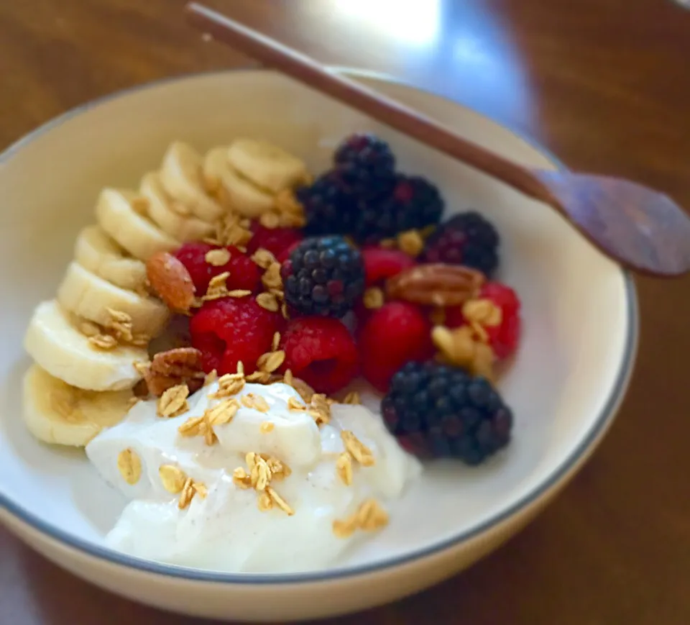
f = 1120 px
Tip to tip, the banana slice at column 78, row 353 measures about 0.029 m.
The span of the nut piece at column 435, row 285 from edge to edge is 0.011 m.
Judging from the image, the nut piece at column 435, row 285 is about 0.025 m long.
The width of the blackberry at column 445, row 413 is 0.021 m.
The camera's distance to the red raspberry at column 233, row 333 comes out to 0.273 m.
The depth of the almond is 0.277 m.
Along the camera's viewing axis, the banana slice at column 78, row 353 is 0.264 m out.
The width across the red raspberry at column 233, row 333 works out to 0.019 m.
